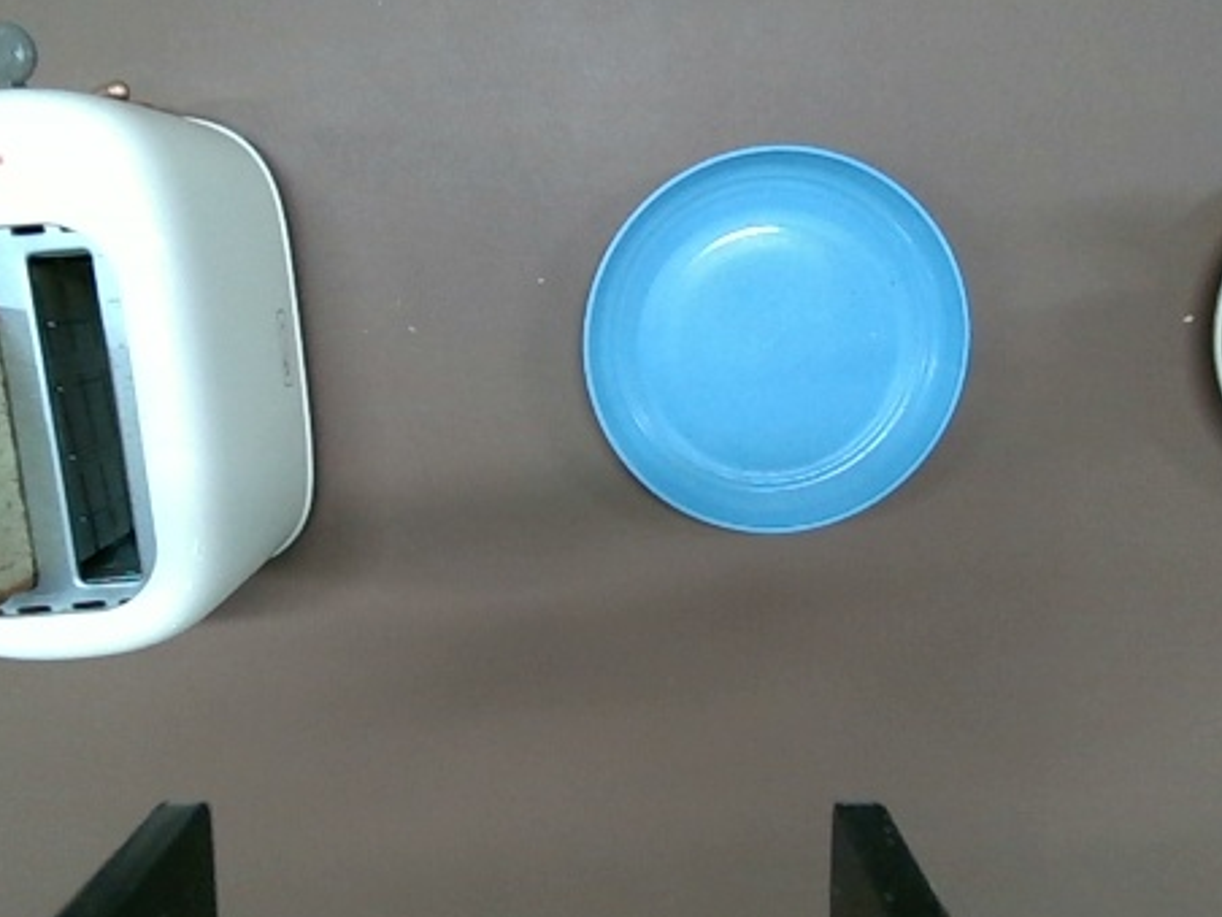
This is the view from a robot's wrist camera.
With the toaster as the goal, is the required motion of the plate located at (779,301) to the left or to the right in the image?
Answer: left
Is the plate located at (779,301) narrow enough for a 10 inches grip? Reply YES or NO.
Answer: YES
